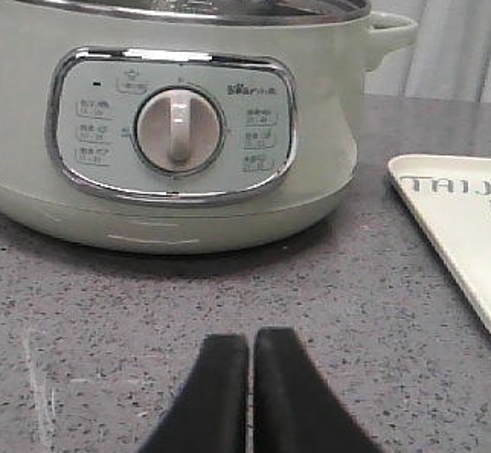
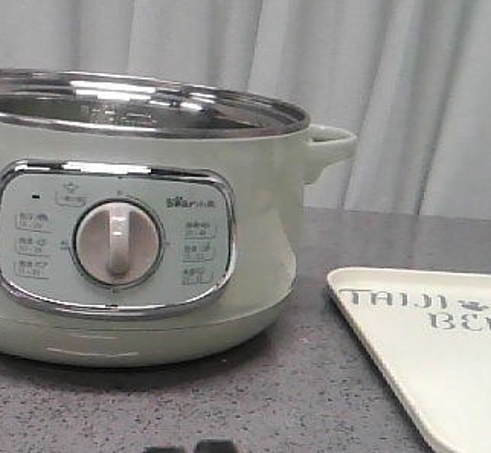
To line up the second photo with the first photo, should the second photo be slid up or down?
up
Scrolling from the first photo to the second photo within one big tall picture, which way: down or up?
up
